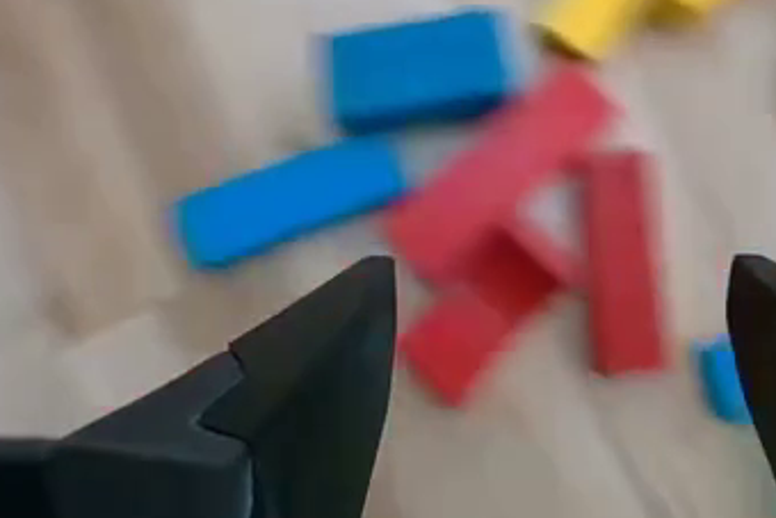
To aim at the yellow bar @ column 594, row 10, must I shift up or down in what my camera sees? Up
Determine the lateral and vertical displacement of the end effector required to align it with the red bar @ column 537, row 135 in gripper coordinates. 4 millimeters right and 25 millimeters down
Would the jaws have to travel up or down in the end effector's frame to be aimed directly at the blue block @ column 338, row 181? Down
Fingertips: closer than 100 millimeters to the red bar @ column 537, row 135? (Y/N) N
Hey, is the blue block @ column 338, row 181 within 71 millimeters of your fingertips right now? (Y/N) N
